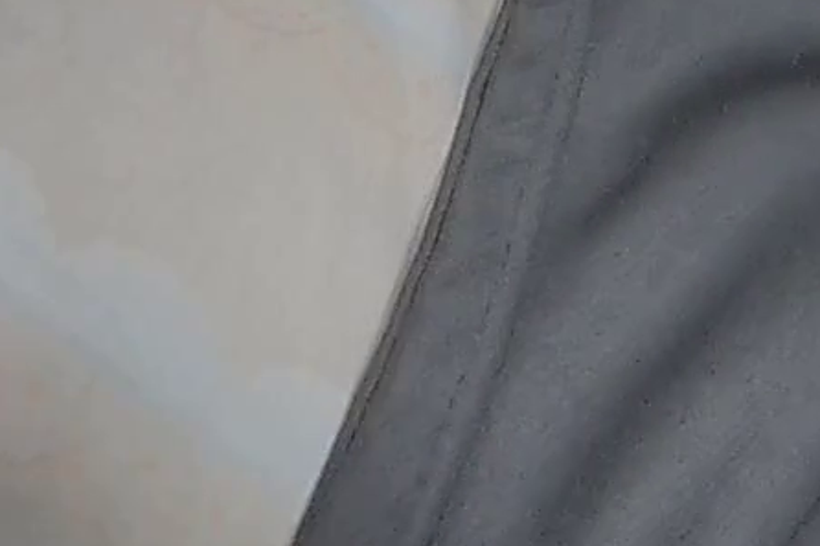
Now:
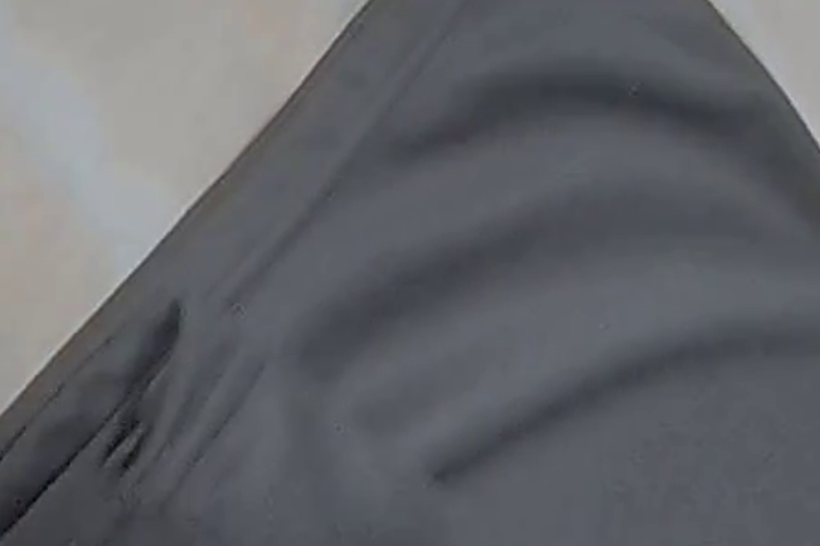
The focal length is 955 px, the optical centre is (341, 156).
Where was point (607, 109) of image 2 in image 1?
[776, 93]
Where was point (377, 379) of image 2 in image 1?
[632, 524]
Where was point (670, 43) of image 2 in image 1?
out of view
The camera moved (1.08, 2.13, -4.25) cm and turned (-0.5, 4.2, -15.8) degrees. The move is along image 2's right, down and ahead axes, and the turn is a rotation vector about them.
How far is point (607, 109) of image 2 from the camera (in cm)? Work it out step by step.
Match in image 1: (776, 93)
Lens distortion: too large to triangulate
Depth by eye ≈ 24.8 cm
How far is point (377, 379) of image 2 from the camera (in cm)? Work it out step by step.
Match in image 1: (632, 524)
Lens distortion: too large to triangulate
Depth by eye ≈ 18.7 cm
